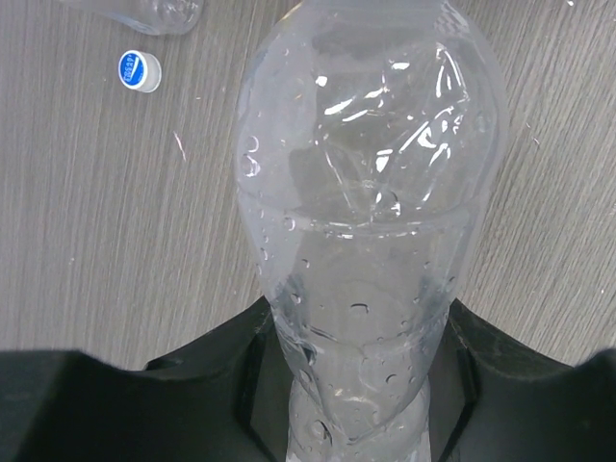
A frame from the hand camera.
If a second camera were placed far out along the first camera's view direction, facing back at it, which object would it see as closer, the cap at pixel (140, 69) or the wider bottle at pixel (355, 250)?
(A) the cap (B) the wider bottle
A
Suppose the cap at pixel (140, 69) and the wider bottle at pixel (355, 250) traded spots. Would the cap at pixel (140, 69) then be farther from the camera than the wider bottle at pixel (355, 250)?
(A) yes (B) no
B
If you rotated the image a half turn, which side of the wider bottle at pixel (355, 250) would the cap at pixel (140, 69) be on, right or left?
(A) right (B) left
A
If y counts upward from the bottom of the image, does max(y of the cap at pixel (140, 69), y of the wider bottle at pixel (355, 250)) equal the y of the cap at pixel (140, 69)?
(A) no (B) yes
B
If you spun the picture half a turn, which of the wider bottle at pixel (355, 250) or the cap at pixel (140, 69) would sit higher in the frame?
(A) the cap (B) the wider bottle
B
Suppose a tracker confused the two and placed the wider bottle at pixel (355, 250) at the cap at pixel (140, 69)'s location. In the image, is its error toward the right or left?
(A) right (B) left
B
